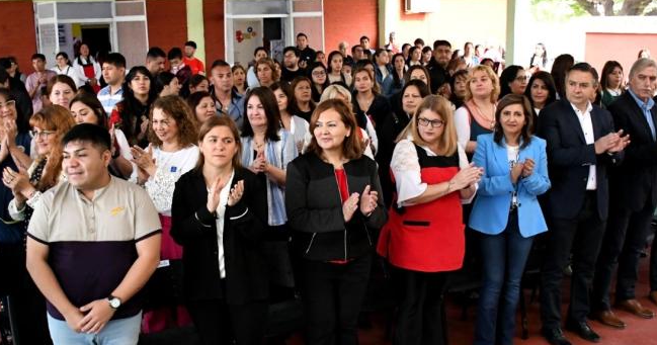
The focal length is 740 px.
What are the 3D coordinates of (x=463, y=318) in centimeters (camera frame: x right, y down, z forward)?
(93, 101, 514)

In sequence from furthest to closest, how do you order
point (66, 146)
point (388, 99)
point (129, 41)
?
point (129, 41) → point (388, 99) → point (66, 146)

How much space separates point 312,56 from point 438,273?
29.8ft

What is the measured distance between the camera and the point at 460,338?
4.80 meters

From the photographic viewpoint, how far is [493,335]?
14.5 feet

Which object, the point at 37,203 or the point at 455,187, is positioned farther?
the point at 455,187

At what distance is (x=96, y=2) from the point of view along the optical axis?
13.8 metres

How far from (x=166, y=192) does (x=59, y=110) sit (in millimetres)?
695

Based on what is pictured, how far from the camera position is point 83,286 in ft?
9.95

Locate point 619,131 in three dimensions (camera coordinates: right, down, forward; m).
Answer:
(1.82, -0.26, 4.70)

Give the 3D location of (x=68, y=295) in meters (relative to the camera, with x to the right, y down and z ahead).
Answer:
(-1.07, 0.51, 3.04)

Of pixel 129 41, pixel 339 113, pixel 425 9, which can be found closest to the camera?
pixel 339 113

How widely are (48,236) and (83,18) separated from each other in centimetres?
1169

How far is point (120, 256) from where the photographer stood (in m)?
3.08

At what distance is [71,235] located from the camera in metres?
3.01

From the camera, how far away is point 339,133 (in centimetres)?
360

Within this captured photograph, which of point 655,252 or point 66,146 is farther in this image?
point 655,252

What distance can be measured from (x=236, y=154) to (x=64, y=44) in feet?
37.5

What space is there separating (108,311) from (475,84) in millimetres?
2947

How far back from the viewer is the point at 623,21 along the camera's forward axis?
65.5ft

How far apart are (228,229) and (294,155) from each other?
133 centimetres

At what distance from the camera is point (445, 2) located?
19017mm

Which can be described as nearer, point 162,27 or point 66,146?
point 66,146
